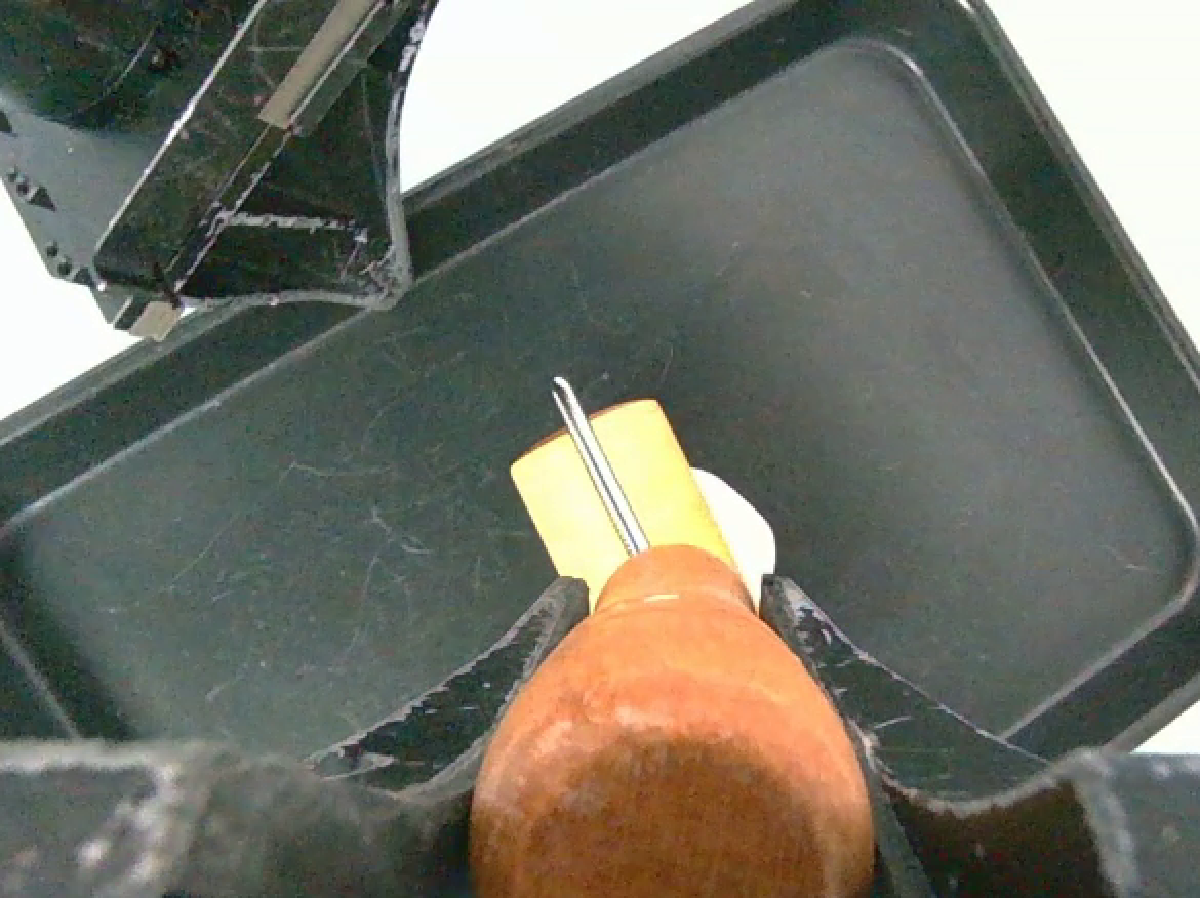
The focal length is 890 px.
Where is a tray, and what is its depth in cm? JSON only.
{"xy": [790, 240], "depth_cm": 27.2}
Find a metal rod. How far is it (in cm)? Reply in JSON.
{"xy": [591, 452], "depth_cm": 18.8}
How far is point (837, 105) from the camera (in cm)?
27.6
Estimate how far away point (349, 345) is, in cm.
25.3
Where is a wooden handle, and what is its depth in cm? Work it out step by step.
Location: (669, 841)
Edges: (484, 766), (857, 762)
Size in pixels = √((857 − 484)² + (766 − 762)²) = 373 px
Physical size ≈ 2.9 cm
Depth = focal length × physical size ÷ size in pixels = 890 × 2.9 ÷ 373 = 6.9 cm
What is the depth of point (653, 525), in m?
0.196
